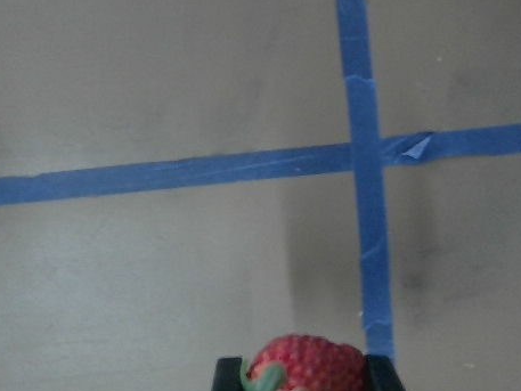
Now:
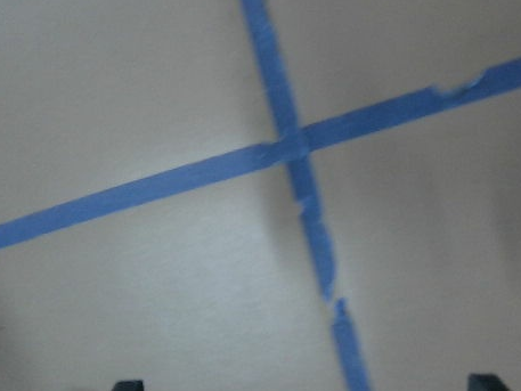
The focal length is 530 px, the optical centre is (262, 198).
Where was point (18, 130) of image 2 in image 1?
out of view
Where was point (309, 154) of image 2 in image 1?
out of view
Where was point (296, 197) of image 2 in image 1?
out of view
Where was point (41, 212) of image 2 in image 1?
out of view
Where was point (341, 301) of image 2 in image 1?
out of view
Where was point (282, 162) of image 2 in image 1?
out of view
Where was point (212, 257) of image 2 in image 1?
out of view
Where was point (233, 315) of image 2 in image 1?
out of view
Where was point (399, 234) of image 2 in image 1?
out of view
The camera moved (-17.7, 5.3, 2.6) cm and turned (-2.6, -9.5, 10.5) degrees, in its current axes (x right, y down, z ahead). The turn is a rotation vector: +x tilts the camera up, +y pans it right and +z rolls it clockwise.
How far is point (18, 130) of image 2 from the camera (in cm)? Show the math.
Same point in image 1: out of view, so can't triangulate
Depth by eye ~ 21.7 cm
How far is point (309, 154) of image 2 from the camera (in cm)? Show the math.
Same point in image 1: out of view, so can't triangulate
Depth by eye ~ 19.9 cm
